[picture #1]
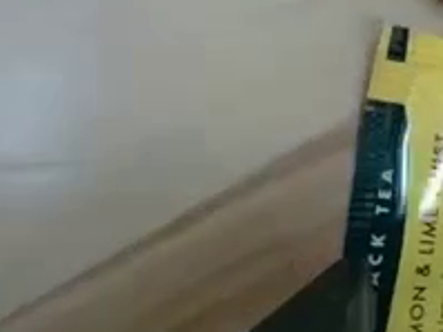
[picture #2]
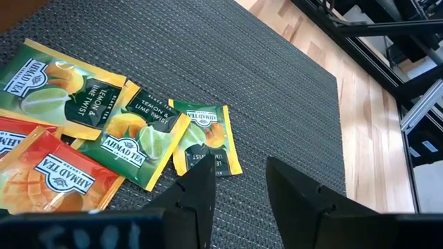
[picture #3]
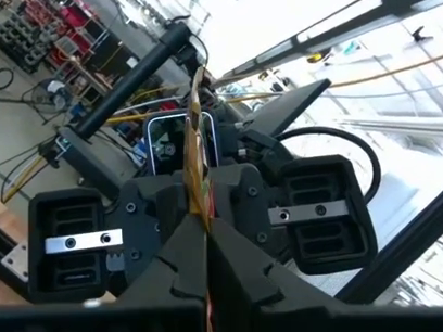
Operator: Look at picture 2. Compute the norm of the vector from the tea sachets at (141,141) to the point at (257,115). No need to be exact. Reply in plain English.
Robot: It comes to 14 centimetres.
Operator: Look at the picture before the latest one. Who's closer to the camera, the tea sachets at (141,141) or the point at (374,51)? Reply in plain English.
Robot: The tea sachets at (141,141) is nearer.
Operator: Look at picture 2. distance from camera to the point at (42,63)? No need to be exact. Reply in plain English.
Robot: I'd say 17 centimetres.
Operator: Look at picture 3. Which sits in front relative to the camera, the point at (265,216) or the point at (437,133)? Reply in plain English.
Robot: Closer: the point at (265,216)
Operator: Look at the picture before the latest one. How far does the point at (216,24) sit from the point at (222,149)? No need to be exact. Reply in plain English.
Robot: I'd say 19 centimetres.
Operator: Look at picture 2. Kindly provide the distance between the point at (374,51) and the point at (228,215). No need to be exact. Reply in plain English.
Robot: My estimate is 60 centimetres.
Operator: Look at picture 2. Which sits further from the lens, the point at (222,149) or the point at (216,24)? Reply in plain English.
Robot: Farther: the point at (216,24)
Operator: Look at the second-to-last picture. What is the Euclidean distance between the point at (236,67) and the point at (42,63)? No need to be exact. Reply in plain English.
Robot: The distance is about 20 centimetres.
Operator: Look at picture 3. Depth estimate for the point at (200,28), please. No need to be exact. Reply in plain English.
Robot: 465 centimetres from the camera.
